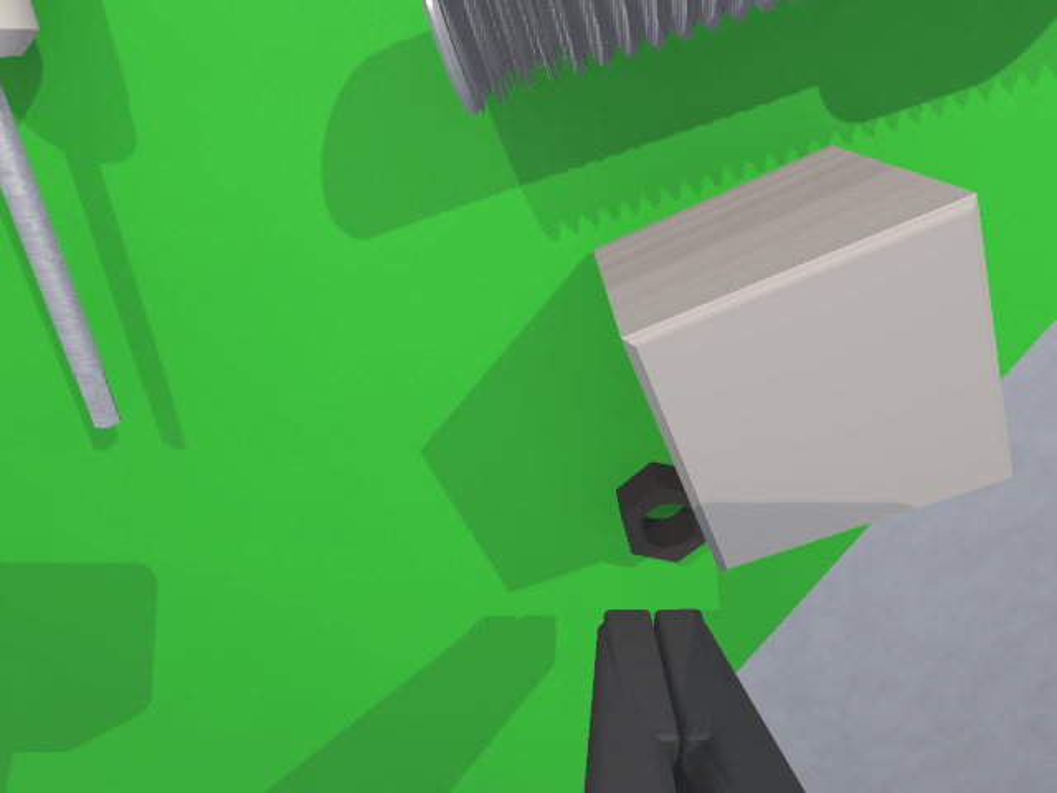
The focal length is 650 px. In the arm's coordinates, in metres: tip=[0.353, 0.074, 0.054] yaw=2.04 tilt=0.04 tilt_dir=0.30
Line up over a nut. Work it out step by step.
Nut: pixel (658, 532)
Spot straight below the gripper: (626, 535)
Gap right in the picture ~ 0.005 m
Gap up in the picture ~ 0.004 m
Picture right, in the arm's axes = (cos(yaw), sin(yaw)) = (cos(2.04), sin(2.04)) = (-0.452, 0.892)
Picture up, in the arm's axes = (-sin(yaw), cos(yaw)) = (-0.892, -0.452)
Move = gap right * picture right + gap up * picture up = 0.005 * (-0.452, 0.892) + 0.004 * (-0.892, -0.452) = (-0.006, 0.003) m
Target = tip + move = (0.353, 0.074) + (-0.006, 0.003) = (0.347, 0.077) m
Length of the move = sqrt((-0.006)**2 + 0.003**2) = 0.007 m
Lined up already (within 0.02 m)? 0.007 < 0.02, so yes
